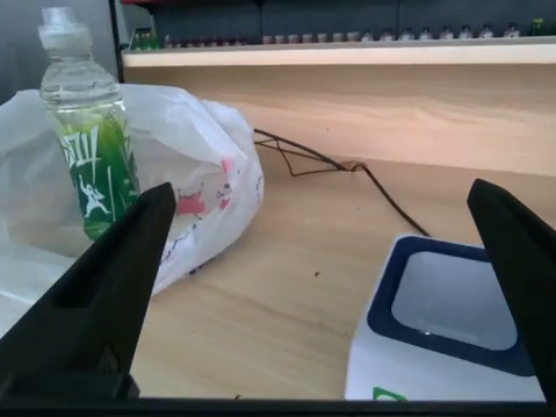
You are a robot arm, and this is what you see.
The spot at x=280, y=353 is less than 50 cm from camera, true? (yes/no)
Yes
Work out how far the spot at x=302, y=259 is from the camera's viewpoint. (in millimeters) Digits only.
363
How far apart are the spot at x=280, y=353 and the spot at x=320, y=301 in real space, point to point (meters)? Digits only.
0.061
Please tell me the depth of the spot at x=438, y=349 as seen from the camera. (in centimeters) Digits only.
18.4
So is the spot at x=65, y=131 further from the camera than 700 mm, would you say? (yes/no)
No
